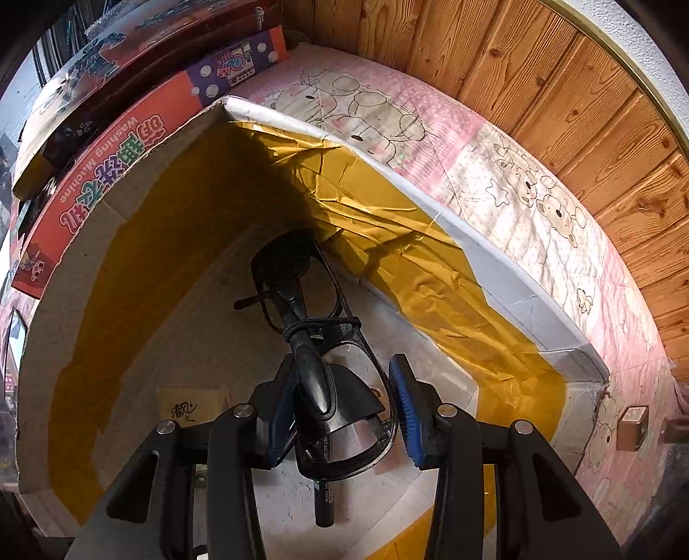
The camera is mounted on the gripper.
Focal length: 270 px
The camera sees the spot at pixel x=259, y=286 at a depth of 15.4cm.
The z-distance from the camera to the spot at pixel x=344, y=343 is 12.4cm.
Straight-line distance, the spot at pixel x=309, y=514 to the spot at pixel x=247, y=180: 23.5cm.
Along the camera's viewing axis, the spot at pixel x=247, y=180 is 13.9cm out.
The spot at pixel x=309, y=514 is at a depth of 14.6cm.
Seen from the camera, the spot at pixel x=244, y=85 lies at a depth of 25.2cm.
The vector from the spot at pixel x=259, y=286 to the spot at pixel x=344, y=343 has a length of 6.5cm.
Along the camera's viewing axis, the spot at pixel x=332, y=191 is 10.8cm out.
